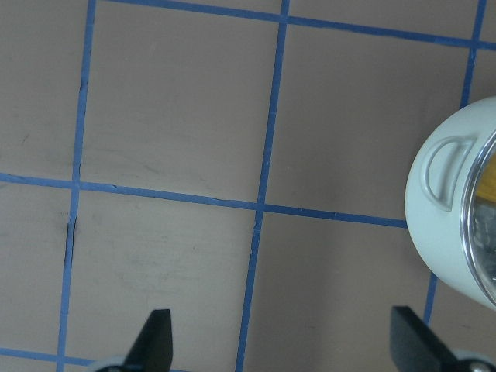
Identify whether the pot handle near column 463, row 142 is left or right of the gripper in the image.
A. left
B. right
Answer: B
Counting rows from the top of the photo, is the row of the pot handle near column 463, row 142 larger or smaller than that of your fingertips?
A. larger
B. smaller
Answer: B
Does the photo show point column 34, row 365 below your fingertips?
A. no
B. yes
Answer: B
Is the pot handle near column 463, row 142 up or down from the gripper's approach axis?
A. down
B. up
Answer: B
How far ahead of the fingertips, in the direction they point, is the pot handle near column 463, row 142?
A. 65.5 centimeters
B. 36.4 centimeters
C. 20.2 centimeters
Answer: C
